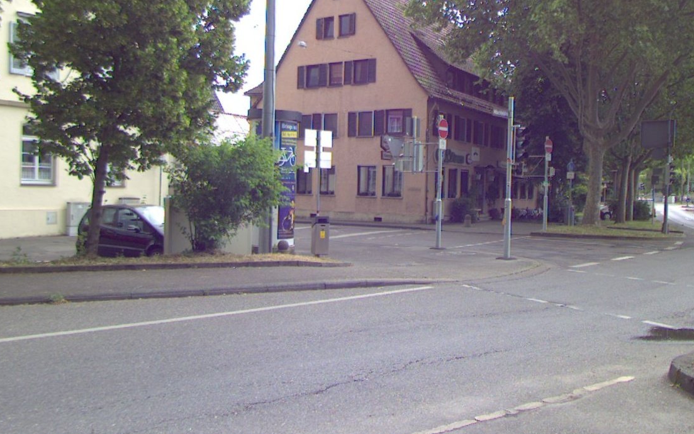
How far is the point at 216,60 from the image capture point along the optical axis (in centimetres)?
1146

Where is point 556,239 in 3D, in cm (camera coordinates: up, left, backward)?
(-79, -752, -2210)

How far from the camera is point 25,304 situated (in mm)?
7776

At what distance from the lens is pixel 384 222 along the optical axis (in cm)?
3083

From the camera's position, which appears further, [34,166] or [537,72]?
[537,72]

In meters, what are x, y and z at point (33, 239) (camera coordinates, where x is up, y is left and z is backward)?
(-0.73, 10.34, -20.69)

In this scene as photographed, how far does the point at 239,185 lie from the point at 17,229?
533 inches

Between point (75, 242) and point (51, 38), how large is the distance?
3.62m

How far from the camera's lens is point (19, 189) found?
22.1 metres

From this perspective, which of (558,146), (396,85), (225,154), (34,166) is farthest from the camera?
(558,146)

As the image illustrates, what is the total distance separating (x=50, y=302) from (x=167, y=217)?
573cm

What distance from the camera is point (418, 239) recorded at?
21.8 metres

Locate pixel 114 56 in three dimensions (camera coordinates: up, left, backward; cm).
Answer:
(287, 434, -1157)

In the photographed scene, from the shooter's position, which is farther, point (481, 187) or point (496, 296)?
point (481, 187)

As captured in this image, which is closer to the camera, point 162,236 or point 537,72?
point 162,236

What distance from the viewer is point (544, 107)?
32736mm

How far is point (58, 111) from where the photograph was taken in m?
10.6

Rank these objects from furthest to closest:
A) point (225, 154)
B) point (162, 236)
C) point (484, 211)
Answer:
point (484, 211) → point (162, 236) → point (225, 154)

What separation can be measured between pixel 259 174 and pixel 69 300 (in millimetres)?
5222

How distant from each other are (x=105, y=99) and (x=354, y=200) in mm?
24735

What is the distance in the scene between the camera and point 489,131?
39.7 m

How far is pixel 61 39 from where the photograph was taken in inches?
391

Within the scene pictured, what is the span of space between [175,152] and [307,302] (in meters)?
5.00
